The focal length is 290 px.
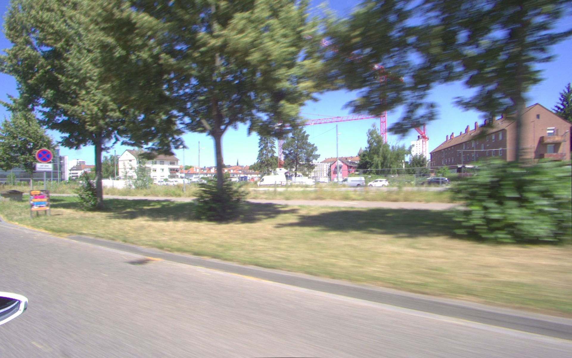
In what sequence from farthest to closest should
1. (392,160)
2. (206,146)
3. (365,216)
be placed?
(392,160)
(206,146)
(365,216)

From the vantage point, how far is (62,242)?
813 cm

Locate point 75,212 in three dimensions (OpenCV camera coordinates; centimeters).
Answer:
(-1132, 147, 1569)

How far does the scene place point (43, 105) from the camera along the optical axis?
15.8 meters

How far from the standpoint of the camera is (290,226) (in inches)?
377

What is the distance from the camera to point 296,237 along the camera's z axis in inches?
295

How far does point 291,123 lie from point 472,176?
27.4ft

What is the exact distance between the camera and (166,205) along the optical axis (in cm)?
1876

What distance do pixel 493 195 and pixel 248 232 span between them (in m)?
6.14

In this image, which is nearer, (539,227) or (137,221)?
(539,227)

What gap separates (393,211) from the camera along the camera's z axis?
12.2 meters

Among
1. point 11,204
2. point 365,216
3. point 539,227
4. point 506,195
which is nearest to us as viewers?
point 539,227

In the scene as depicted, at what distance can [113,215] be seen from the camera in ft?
45.5

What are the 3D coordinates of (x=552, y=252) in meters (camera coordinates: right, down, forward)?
(5.12, 1.25, 5.63)

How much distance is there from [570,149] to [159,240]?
79.4 metres

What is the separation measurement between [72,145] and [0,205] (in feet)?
18.8

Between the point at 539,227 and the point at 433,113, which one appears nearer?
the point at 539,227

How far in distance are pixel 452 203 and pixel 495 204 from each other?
34.9 inches

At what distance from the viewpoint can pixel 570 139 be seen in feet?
183

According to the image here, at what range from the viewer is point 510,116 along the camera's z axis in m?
54.3

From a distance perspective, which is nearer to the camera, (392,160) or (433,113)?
(433,113)

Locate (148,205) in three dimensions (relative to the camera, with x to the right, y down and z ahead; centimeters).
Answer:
(-916, 132, 1948)

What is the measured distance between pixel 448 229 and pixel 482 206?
90 cm
